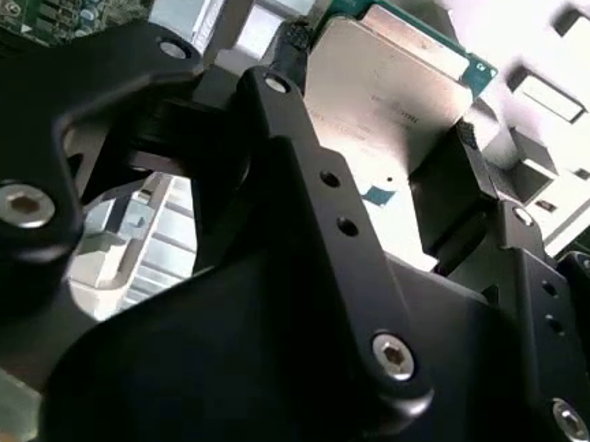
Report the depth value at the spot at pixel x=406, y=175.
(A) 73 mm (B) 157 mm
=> (B) 157 mm
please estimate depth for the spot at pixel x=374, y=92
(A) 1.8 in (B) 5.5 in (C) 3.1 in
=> (B) 5.5 in
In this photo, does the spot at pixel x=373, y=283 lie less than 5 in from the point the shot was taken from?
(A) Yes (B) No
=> (A) Yes
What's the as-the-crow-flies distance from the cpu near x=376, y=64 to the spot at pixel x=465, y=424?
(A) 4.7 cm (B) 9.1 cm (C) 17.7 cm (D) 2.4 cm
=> (B) 9.1 cm
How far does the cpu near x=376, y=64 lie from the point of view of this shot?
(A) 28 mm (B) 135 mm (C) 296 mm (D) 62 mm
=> (B) 135 mm
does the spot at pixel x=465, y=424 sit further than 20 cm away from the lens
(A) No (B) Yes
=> (A) No
